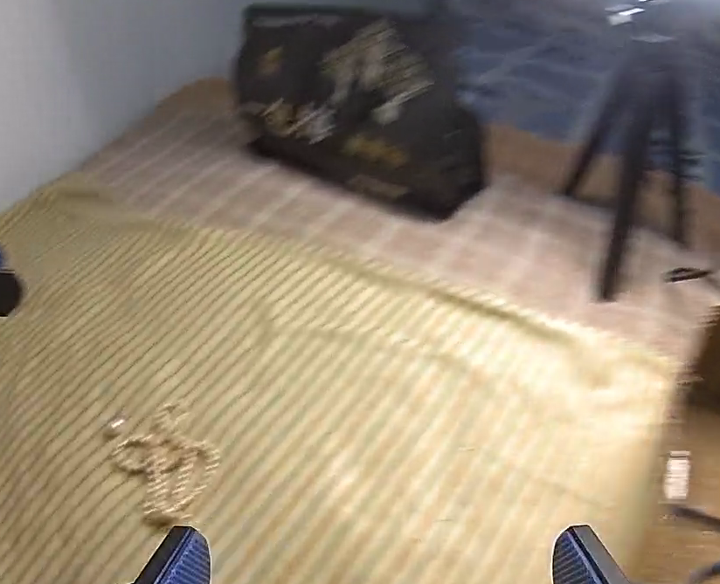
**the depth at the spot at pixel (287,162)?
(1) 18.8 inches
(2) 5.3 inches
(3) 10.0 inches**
(1) 18.8 inches

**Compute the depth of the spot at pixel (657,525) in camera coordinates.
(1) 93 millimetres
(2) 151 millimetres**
(2) 151 millimetres

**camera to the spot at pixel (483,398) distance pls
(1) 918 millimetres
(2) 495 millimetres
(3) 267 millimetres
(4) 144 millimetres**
(3) 267 millimetres

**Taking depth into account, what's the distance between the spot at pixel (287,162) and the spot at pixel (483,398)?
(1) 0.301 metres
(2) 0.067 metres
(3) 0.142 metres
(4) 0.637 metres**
(1) 0.301 metres

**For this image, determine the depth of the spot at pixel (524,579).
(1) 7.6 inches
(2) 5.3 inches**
(1) 7.6 inches

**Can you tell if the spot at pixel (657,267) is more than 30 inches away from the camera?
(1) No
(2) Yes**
(1) No

